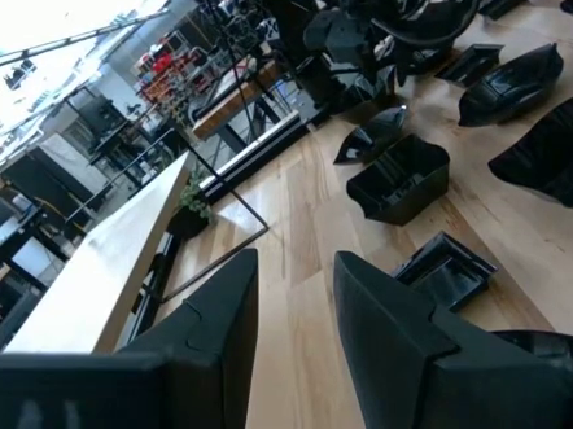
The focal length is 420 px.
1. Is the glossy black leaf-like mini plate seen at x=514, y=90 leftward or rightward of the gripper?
Pretty sure it's right.
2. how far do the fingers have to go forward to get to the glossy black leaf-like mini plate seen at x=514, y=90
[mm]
323 mm.
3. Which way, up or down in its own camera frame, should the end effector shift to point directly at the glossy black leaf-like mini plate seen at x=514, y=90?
The gripper should go up.
